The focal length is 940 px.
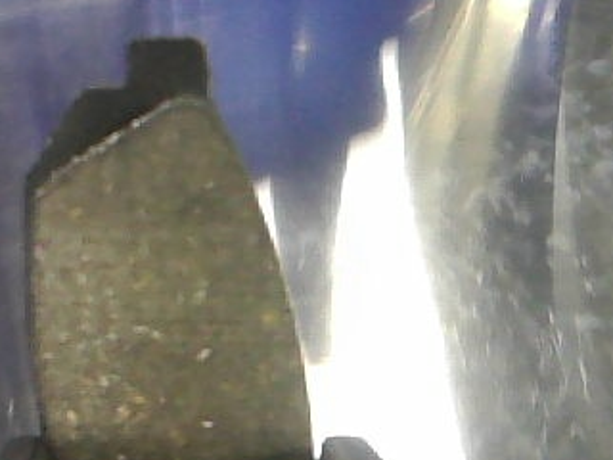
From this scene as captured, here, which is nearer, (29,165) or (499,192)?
(29,165)

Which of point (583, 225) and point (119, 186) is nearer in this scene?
point (119, 186)

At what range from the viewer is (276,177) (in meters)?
0.433

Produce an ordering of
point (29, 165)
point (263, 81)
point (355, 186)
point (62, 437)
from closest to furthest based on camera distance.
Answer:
point (62, 437) → point (29, 165) → point (355, 186) → point (263, 81)

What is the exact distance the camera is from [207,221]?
0.371 ft

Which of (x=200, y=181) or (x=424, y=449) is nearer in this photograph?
(x=200, y=181)

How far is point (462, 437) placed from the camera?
0.361m

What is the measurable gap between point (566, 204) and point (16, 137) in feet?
0.855

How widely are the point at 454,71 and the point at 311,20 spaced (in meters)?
0.082

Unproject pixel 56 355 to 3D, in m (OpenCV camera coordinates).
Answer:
(-0.030, 0.015, 0.109)

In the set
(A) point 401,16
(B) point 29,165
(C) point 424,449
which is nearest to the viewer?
(C) point 424,449

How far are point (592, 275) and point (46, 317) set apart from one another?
0.368 m

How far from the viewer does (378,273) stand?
407 millimetres

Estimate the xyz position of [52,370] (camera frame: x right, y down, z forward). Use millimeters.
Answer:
(-30, 17, 109)

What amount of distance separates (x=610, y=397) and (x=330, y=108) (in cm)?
18.7

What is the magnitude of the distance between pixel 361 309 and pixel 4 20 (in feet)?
0.752

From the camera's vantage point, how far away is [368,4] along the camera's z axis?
55.2cm

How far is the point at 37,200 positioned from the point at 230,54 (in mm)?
388

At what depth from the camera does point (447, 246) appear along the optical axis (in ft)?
1.410

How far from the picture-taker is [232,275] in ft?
0.373

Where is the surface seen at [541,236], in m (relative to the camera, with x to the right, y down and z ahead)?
(0.106, 0.003, 0.451)

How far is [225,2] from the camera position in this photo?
1.697ft

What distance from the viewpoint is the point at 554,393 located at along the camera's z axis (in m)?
0.388
